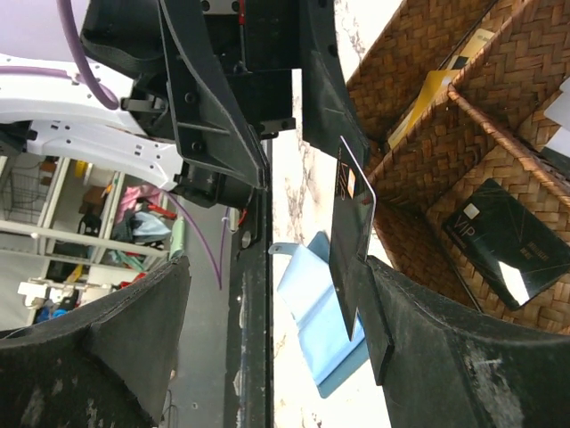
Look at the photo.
Q1. Please say if the dark card at column 521, row 258 is on the left or right of the tool.
A1. It's right for the dark card at column 521, row 258.

